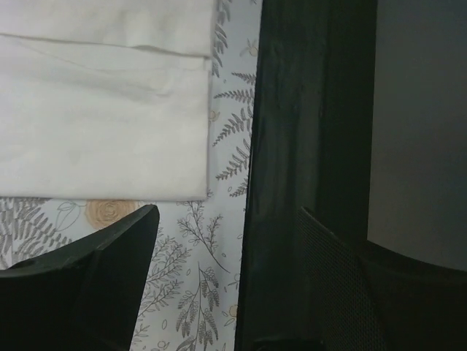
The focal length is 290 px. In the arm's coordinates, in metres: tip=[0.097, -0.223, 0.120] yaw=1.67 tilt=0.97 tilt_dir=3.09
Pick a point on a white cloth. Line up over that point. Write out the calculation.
White cloth: pixel (103, 121)
Going straight down, the gripper lands at: (201, 207)
Offset right in the picture ≈ -0.082 m
Offset up in the picture ≈ 0.072 m
Picture right, in the arm's axes = (cos(yaw), sin(yaw)) = (cos(1.67), sin(1.67)) = (-0.099, 0.995)
Picture up, in the arm's axes = (-sin(yaw), cos(yaw)) = (-0.995, -0.099)
Move = offset right × picture right + offset up × picture up = -0.082 × (-0.099, 0.995) + 0.072 × (-0.995, -0.099) = (-0.064, -0.089) m
Target = tip + move = (0.097, -0.223) + (-0.064, -0.089) = (0.033, -0.312) m
Distance to move = √((-0.064)² + (-0.089)²) = 0.110 m
Already lined up (within 0.02 m)? 0.110 ≥ 0.02, so no
